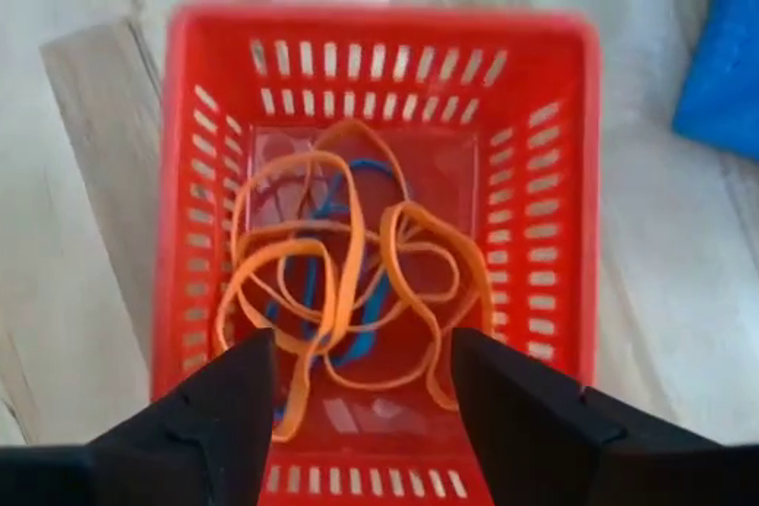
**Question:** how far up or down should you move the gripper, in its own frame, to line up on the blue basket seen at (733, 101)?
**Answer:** 51 mm up.

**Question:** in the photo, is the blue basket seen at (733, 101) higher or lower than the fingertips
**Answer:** Higher.

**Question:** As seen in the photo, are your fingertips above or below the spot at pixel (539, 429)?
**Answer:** Above.

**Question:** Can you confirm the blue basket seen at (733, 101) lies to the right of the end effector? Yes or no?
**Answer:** Yes.

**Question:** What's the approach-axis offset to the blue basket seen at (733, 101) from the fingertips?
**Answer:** 64 mm.

